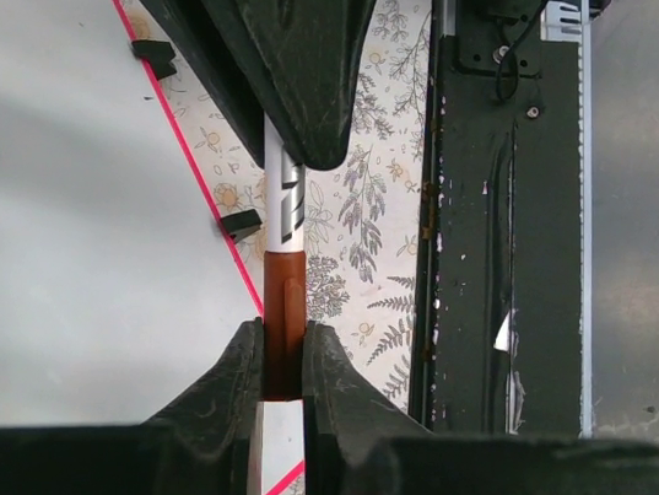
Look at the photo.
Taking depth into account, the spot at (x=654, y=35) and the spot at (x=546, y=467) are 22 inches apart.
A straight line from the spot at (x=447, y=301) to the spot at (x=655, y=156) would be 9 inches long.
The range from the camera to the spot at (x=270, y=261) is 5 inches.
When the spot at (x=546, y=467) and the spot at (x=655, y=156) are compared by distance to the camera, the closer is the spot at (x=546, y=467).
